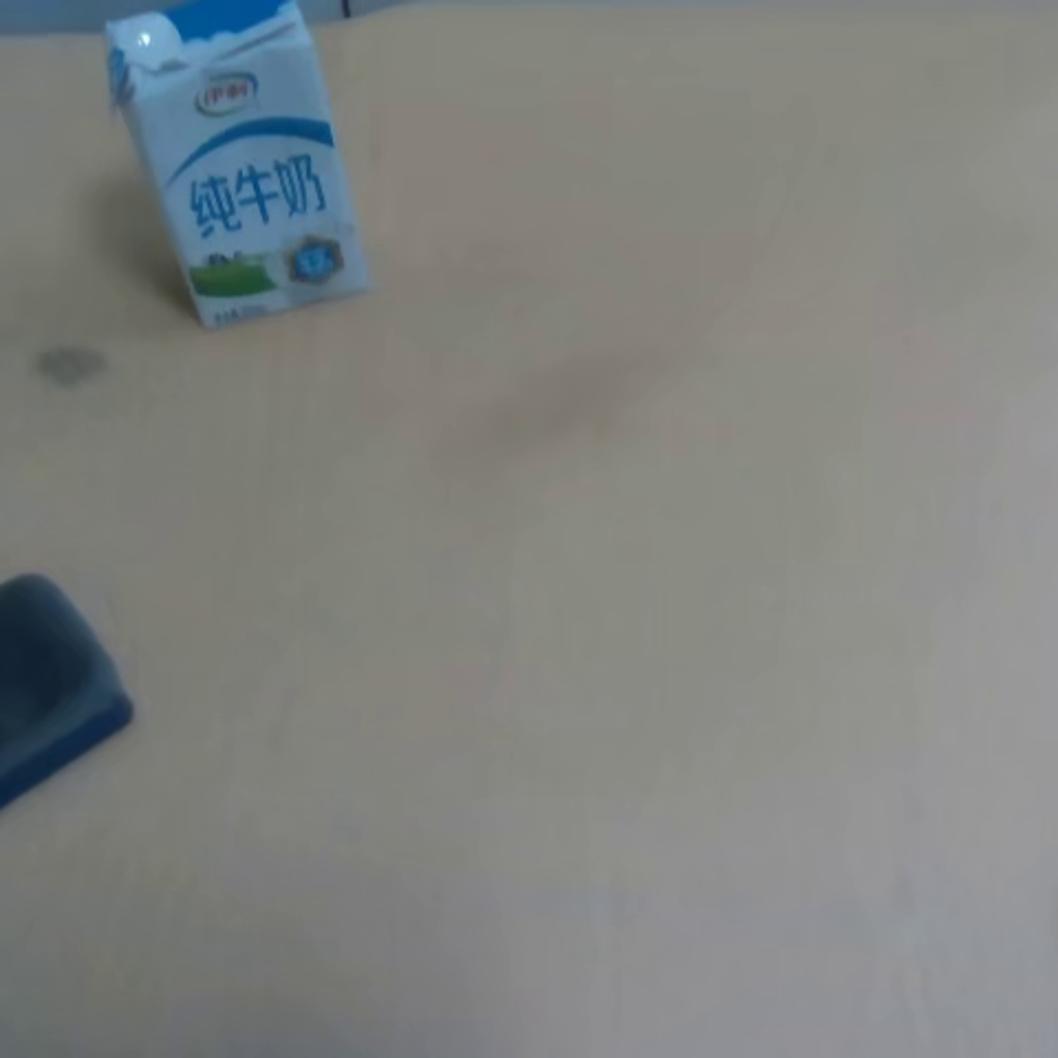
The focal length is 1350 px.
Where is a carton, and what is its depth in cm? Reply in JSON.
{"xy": [239, 166], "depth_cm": 47.0}
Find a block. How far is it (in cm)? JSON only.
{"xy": [7, 706], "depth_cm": 40.0}
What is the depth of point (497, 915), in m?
0.380
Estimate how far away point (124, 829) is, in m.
0.395
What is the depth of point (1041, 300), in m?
0.523
